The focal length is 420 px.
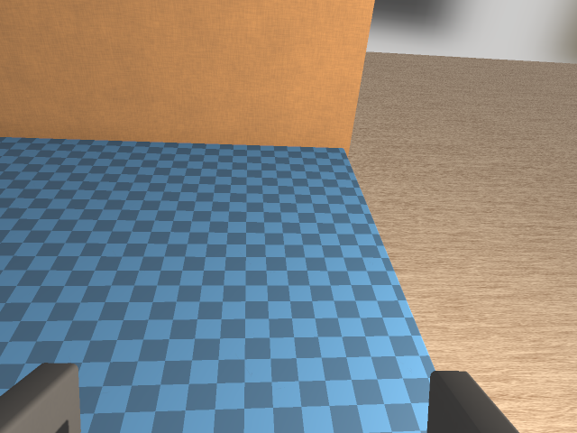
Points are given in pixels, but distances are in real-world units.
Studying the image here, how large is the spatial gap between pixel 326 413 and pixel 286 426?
0.123ft

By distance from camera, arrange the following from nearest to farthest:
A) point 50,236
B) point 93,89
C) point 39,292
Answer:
1. point 39,292
2. point 50,236
3. point 93,89

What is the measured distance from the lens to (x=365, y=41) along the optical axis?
2.273ft

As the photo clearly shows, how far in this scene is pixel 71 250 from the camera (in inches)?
20.13

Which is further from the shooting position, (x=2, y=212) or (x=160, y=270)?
(x=2, y=212)

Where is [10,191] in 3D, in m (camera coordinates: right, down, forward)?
(-0.402, -0.036, 0.604)

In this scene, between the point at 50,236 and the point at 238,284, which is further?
the point at 50,236

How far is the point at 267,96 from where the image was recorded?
735 millimetres

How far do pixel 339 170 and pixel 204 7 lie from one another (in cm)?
33.8

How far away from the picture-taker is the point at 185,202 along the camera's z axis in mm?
614

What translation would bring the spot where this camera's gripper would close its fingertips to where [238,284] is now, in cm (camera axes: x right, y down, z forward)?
(-5.0, 3.6, 38.9)

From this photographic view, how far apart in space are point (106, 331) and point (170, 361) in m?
0.077

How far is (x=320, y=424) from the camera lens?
35.5 cm

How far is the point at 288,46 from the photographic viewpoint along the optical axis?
0.688m

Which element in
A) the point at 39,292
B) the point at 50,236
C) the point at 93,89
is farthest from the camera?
the point at 93,89

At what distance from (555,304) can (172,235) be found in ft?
4.859

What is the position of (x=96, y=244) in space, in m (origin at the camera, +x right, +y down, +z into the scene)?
(-0.240, 0.036, 0.523)

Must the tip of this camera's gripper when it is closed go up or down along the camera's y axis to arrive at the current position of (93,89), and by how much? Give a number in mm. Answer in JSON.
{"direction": "up", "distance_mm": 256}

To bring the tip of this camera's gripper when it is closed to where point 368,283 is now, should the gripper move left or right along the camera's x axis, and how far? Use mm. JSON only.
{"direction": "right", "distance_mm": 104}

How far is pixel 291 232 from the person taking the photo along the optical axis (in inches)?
22.57

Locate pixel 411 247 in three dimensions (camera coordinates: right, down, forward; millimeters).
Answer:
(501, 127, 1699)

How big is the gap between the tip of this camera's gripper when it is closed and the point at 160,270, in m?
0.424

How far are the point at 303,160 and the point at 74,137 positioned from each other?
0.414 meters

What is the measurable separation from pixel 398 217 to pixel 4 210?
157.0 cm

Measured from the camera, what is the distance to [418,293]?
148.5 centimetres

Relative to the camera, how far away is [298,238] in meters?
0.563
